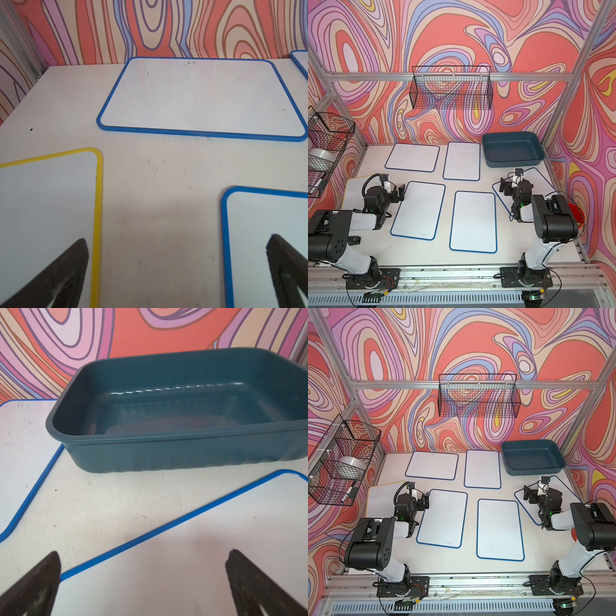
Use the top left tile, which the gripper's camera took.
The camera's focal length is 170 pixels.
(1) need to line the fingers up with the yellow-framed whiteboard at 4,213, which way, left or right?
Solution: Left.
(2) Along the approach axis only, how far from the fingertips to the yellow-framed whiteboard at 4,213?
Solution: 0.067 meters.
